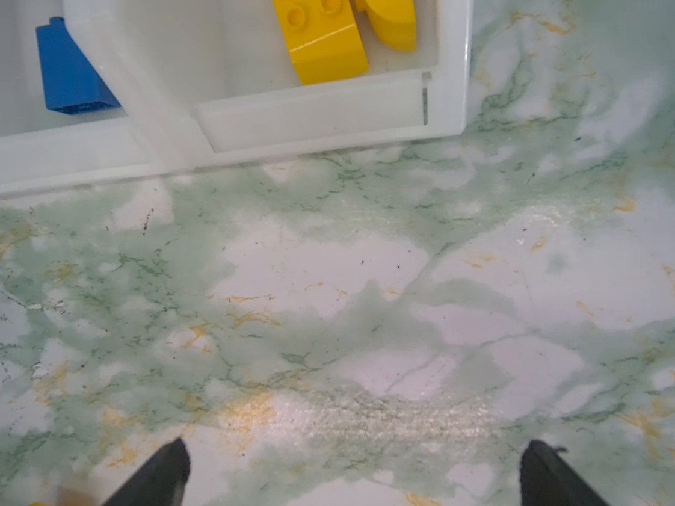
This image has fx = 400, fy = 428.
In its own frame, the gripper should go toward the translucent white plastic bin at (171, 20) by 0.067 m to the left and 0.087 m up.
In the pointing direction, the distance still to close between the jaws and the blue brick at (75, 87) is 0.151 m.
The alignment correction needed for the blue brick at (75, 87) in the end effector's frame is 0.134 m to the left and 0.058 m up.
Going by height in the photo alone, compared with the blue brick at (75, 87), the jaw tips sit lower.
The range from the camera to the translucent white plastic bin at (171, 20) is 0.158 m.
